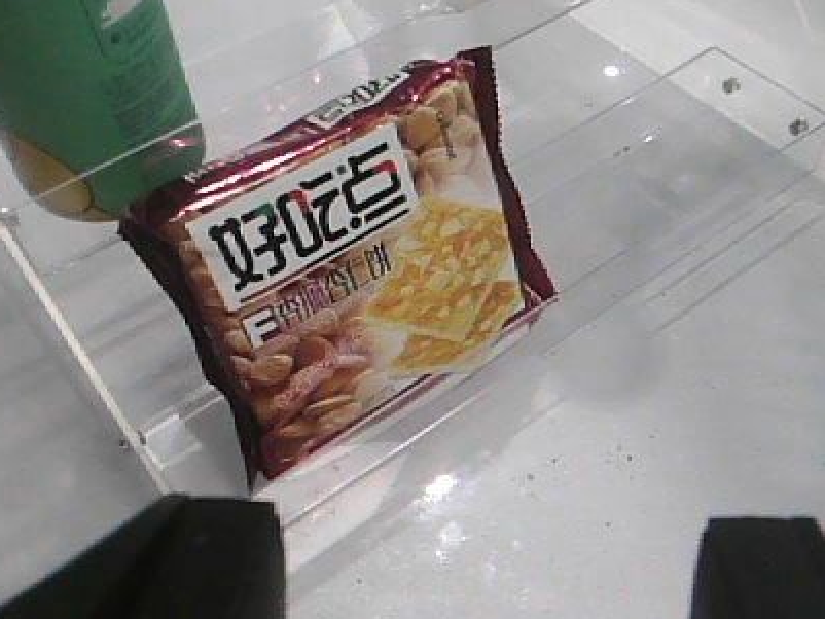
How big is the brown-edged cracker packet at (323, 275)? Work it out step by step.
Physical size ≈ 13.4 cm
Endpoints: (196, 343), (508, 177)
Apparent size = sqrt((508 - 196)^2 + (343 - 177)^2) = 353 px
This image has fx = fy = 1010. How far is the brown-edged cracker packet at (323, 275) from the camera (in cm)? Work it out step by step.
Depth = focal length * physical size / apparent size = 1010 * 13.4 / 353 = 38.3 cm
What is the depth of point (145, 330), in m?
0.458
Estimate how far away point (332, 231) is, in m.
0.351
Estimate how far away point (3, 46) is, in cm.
30.1
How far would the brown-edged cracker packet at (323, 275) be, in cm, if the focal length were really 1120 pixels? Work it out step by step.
Depth = focal length * physical size / apparent size = 1120 * 13.4 / 353 = 42.5 cm
